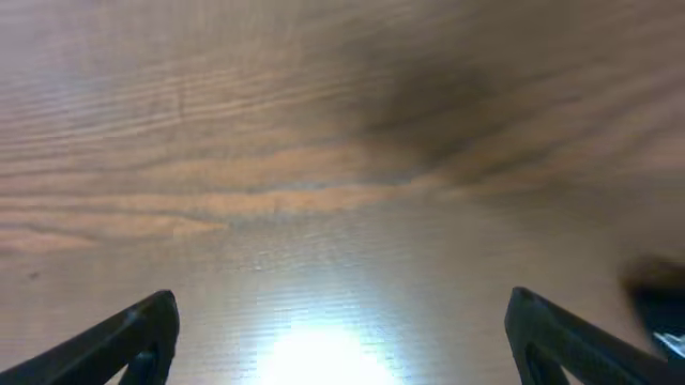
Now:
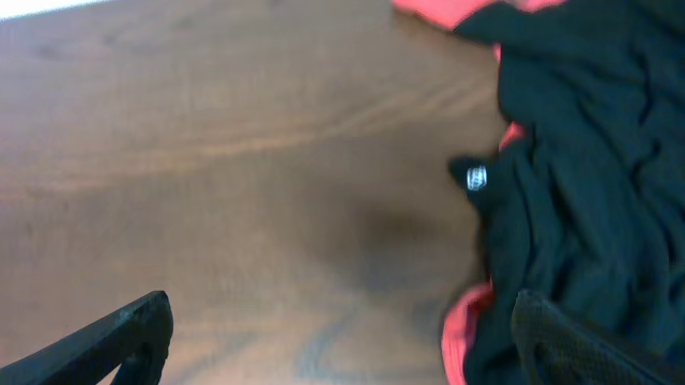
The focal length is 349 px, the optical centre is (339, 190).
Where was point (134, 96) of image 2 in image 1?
[100, 91]
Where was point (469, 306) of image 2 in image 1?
out of view
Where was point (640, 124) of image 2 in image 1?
out of view
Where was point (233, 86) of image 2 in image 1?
[249, 78]
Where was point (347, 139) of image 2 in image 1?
[443, 207]
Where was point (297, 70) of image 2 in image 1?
[356, 47]
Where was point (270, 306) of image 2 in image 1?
out of view
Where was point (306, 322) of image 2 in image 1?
out of view
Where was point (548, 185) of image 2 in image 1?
out of view
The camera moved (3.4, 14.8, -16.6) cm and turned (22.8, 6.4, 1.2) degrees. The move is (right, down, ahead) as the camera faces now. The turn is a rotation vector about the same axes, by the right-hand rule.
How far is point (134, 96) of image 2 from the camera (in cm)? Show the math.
In image 1: (100, 91)
Lens distortion: small
Without the rotation = (100, 91) rotated by (-22.8, -6.4, -1.2) degrees = (46, 236)
Disparity in y = 236 - 96 = 140 px
Pixels from centre = 236 - 190 = 46 px
Depth = (focal length · move down - pixels from centre · move ahead) / disparity = (349 · 14.8 - 46 · (-16.6)) / 140 = (5165.2 - (-763.6)) / 140 = 5928.8 / 140 = 42.3 cm
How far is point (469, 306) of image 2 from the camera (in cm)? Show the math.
In image 1: out of view, so can't triangulate
Estimated depth ≈ 26.7 cm
